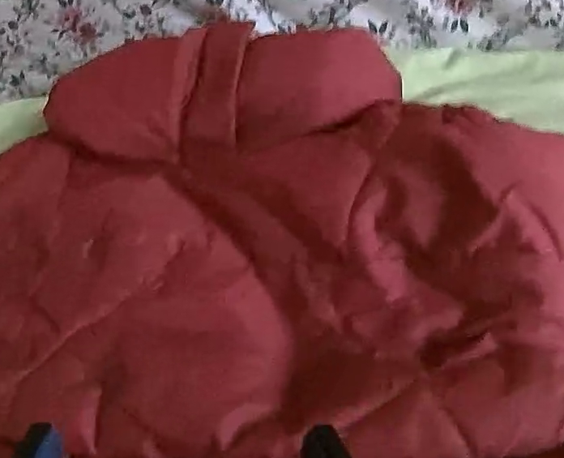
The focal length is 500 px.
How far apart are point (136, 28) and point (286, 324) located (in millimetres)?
355

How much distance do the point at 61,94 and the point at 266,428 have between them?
0.310m

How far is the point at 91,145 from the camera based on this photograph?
13.39 inches

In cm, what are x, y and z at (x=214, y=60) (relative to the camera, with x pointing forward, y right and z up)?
(34.4, -4.4, 12.2)

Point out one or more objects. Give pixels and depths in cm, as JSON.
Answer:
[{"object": "red quilted puffer jacket", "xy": [216, 283], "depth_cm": 22.6}]

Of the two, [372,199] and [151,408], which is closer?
[151,408]

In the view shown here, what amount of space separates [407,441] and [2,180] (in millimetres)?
336

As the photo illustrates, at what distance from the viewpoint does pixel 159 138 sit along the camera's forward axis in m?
0.335

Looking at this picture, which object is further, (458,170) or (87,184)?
(87,184)

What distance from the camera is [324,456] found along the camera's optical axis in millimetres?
95

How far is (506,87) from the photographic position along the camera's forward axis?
1.231 feet

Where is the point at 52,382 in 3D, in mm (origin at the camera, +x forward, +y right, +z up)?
(200, -103, -68)

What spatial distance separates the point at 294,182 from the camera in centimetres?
26.6

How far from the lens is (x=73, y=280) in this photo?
0.238m

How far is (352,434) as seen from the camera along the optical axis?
0.165 meters

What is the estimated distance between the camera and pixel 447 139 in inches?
9.15

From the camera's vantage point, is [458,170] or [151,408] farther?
[458,170]

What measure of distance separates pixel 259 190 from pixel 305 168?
0.093ft
